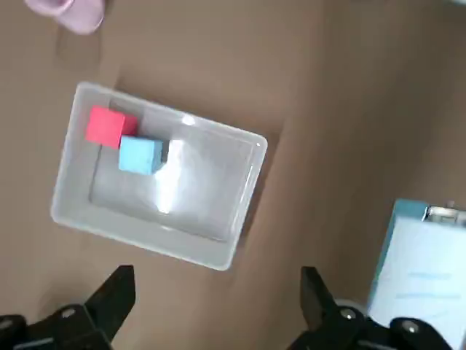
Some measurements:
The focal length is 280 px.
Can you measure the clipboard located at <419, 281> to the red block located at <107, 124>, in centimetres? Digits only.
69
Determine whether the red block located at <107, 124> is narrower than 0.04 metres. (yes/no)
No.
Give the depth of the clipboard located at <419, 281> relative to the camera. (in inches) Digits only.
23
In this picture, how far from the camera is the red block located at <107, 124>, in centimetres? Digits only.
49
